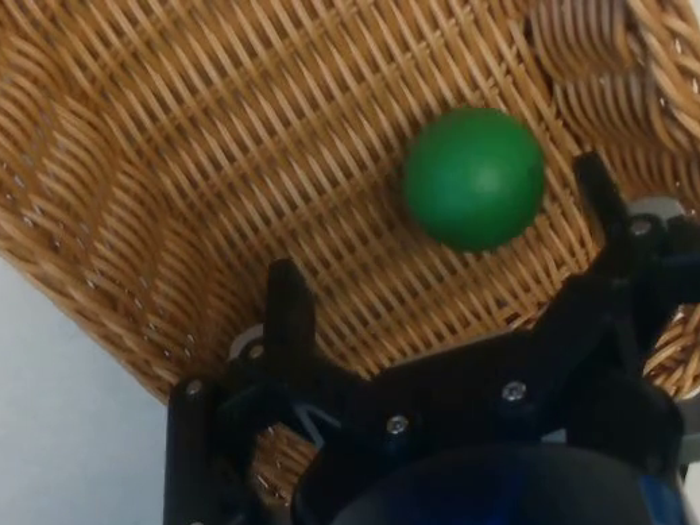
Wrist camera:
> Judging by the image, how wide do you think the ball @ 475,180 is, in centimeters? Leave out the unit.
4.4
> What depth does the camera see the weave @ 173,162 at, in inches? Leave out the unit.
10.8
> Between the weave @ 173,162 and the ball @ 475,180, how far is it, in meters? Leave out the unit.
0.100
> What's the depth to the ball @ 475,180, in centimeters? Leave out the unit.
24.9
